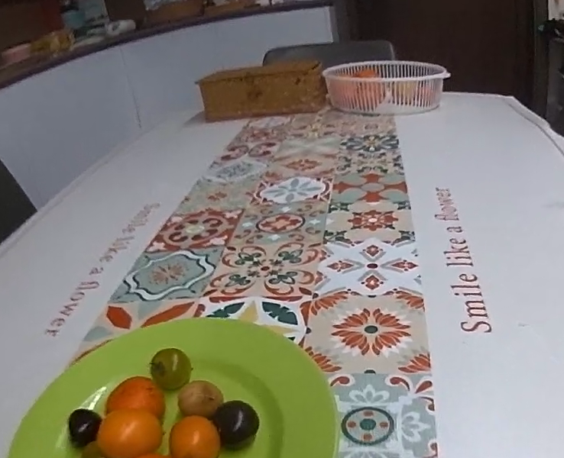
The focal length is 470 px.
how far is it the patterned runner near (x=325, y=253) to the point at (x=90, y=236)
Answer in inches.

Roughly 12.6 inches

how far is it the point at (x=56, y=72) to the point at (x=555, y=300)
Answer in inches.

Roughly 64.7 inches

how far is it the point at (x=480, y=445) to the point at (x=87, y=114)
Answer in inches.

Roughly 67.9 inches

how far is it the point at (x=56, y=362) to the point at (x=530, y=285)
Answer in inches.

Roughly 16.4 inches

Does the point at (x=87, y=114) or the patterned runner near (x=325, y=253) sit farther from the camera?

The point at (x=87, y=114)

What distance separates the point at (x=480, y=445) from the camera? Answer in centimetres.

Roughly 23.7 centimetres

